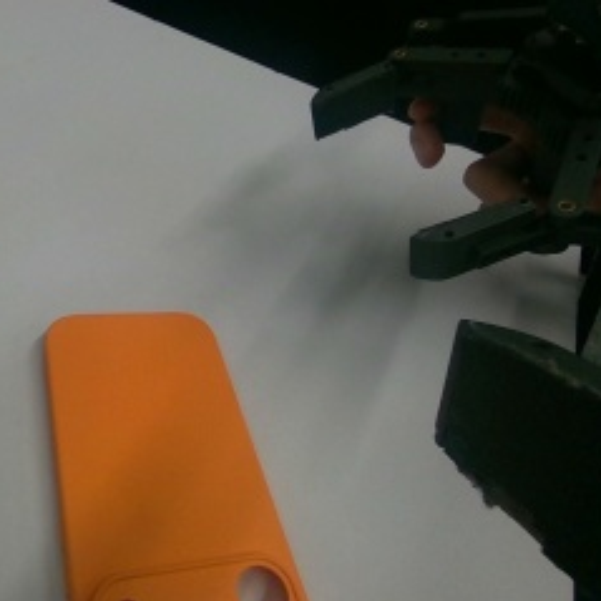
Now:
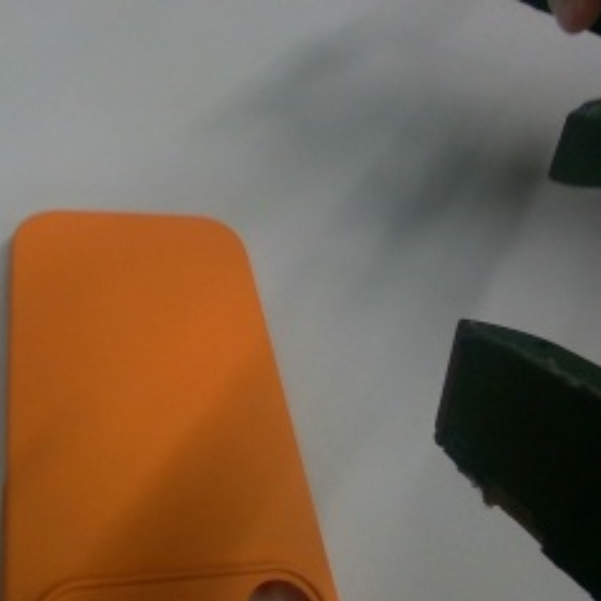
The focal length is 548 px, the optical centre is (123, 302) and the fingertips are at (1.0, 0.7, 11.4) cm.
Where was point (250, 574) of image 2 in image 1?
[236, 562]
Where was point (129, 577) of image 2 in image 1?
[153, 569]
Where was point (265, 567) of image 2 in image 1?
[246, 557]
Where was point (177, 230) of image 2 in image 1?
[164, 323]
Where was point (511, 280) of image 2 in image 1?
[410, 349]
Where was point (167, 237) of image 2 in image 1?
[157, 329]
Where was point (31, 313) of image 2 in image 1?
[65, 391]
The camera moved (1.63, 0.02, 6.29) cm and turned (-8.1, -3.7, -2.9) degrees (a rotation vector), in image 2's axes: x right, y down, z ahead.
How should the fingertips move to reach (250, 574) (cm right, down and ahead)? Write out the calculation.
Same point in image 1: (236, 562)
Lens distortion: small
Corrected for the turn = (236, 562) rotated by (8.1, 3.7, 2.9) degrees = (255, 481)
Shift in y = 481 − 574 = -93 px
Pixels from centre = 481 − 302 = 179 px
Depth = (focal length × move down − pixels from centre × move ahead) ÷ shift = (548 × 0.02 − 179 × 6.29) ÷ (-93) = (10.96 − 1125.91) ÷ (-93) = -1114.95 ÷ (-93) = 12.0 cm
Right of the camera = (x − centre x) × depth ÷ focal length = (250 − 123) × 12.0 ÷ 548 = 2.8 cm
Down from the camera = (y − centre y) × depth ÷ focal length = (574 − 302) × 12.0 ÷ 548 = 6.0 cm
From the fingertips = (right, down, depth) − fingertips = (2.8, 6.0, 12.0) − (1.0, 0.7, 11.4) = (1.8, 5.3, 0.6) cm
Between the fingers? no
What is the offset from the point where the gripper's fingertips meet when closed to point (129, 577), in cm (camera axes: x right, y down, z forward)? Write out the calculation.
Same point in image 1: (153, 569)
Lens distortion: small
Corrected for the turn = (153, 569) rotated by (8.1, 3.7, 2.9) degrees = (175, 482)
Shift in y = 482 − 577 = -95 px
Pixels from centre = 482 − 302 = 180 px
Depth = (focal length × move down − pixels from centre × move ahead) ÷ shift = (548 × 0.02 − 180 × 6.29) ÷ (-95) = (10.96 − 1132.2) ÷ (-95) = -1121.24 ÷ (-95) = 11.8 cm
Right of the camera = (x − centre x) × depth ÷ focal length = (129 − 123) × 11.8 ÷ 548 = 0.1 cm
Down from the camera = (y − centre y) × depth ÷ focal length = (577 − 302) × 11.8 ÷ 548 = 5.9 cm
From the fingertips = (right, down, depth) − fingertips = (0.1, 5.9, 11.8) − (1.0, 0.7, 11.4) = (-0.9, 5.2, 0.4) cm
Between the fingers? no
